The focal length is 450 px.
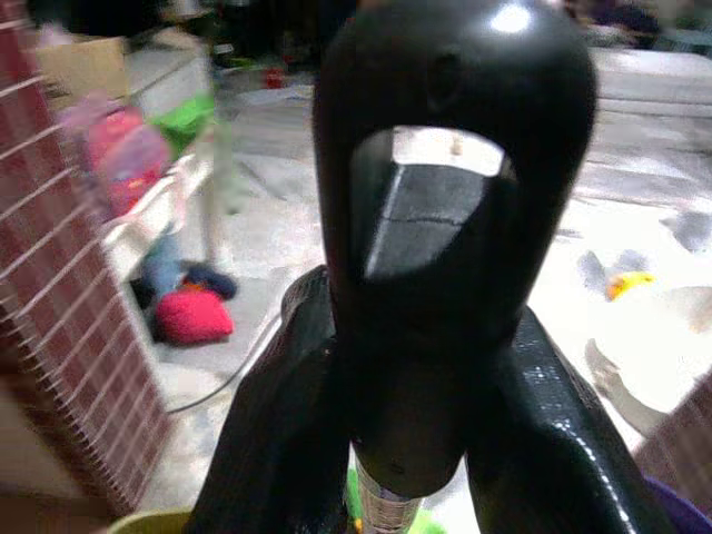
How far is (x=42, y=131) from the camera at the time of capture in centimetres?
47.0

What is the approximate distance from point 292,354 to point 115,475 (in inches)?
30.53

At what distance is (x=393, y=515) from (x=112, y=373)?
65.1 centimetres

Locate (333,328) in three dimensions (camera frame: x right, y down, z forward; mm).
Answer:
(-3, 10, 69)

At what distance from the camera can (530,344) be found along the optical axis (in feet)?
0.22

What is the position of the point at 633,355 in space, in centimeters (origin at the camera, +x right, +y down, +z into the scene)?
(59.6, 20.2, 96.6)

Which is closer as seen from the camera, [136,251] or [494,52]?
[494,52]

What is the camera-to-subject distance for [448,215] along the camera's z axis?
62 millimetres

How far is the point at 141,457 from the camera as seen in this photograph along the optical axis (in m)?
0.76

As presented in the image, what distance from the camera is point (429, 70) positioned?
66mm

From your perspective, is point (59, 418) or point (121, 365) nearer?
point (59, 418)

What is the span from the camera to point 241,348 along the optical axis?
1.00 metres

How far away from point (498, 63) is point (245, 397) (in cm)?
6.0

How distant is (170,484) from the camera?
2.574 feet

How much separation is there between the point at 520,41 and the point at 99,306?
0.65m

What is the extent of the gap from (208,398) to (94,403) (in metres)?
0.32

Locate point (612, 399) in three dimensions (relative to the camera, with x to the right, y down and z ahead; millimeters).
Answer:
(537, 289, 942)

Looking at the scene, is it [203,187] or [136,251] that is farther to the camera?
[203,187]

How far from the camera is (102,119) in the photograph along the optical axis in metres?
0.76

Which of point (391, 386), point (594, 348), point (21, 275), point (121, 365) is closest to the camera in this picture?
point (391, 386)

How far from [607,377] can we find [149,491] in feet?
3.01

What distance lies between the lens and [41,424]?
54.8 centimetres

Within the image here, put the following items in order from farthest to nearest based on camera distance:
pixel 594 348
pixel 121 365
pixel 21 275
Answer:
1. pixel 594 348
2. pixel 121 365
3. pixel 21 275
